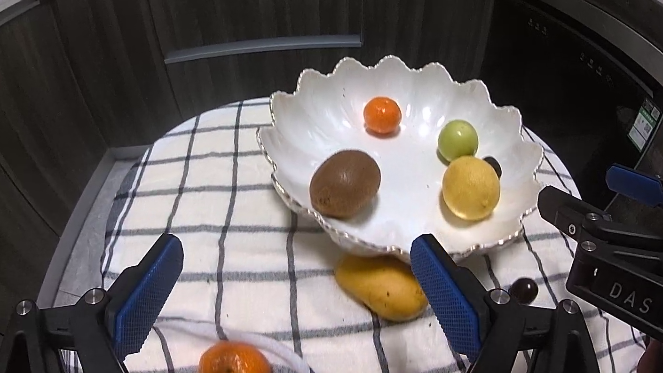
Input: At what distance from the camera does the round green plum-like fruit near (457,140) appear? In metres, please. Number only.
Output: 0.272
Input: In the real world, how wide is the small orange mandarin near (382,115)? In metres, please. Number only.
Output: 0.045
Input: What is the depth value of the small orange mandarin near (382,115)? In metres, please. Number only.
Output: 0.320
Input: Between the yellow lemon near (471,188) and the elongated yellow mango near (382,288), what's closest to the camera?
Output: elongated yellow mango
